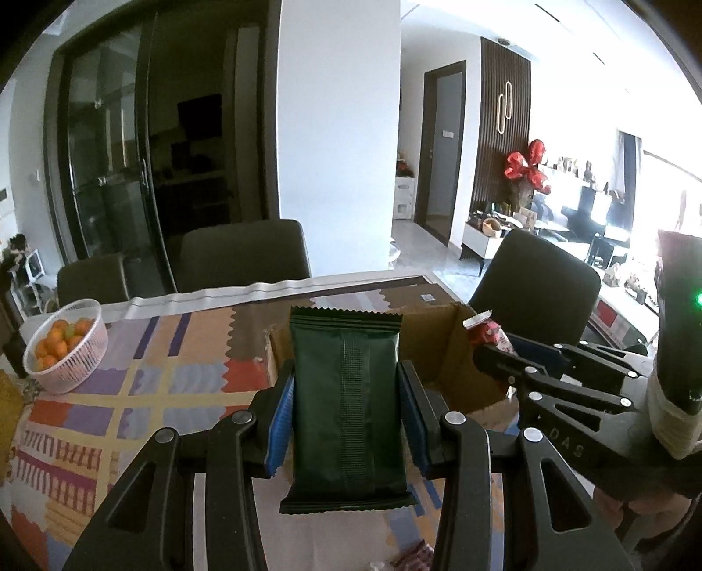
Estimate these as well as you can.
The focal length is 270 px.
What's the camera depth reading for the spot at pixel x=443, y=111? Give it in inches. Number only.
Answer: 101.8
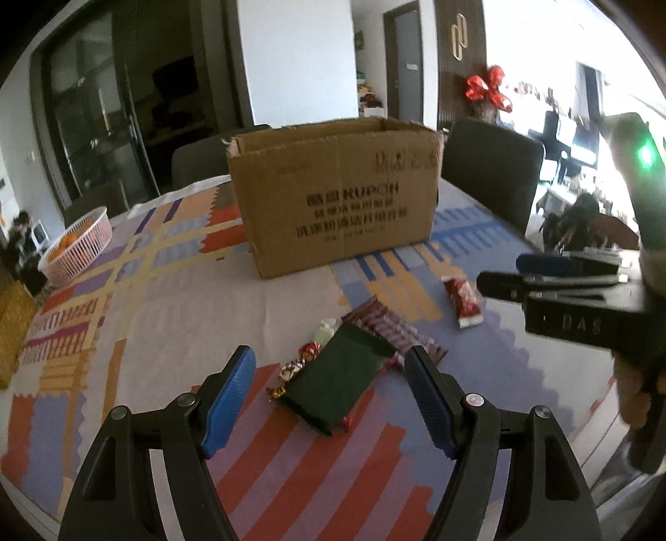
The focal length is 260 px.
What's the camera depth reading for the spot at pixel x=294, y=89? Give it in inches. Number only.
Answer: 42.3
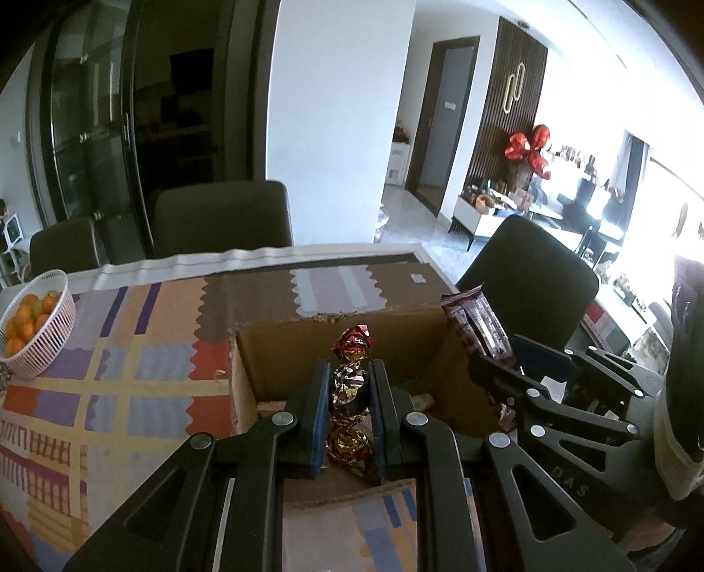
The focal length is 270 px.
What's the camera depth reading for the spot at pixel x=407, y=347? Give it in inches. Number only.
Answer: 11.4
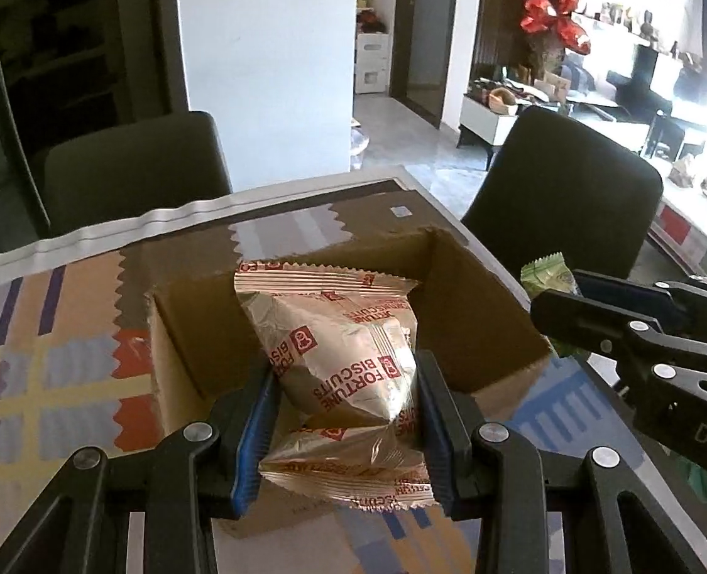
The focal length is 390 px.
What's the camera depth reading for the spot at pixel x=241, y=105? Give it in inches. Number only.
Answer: 46.4
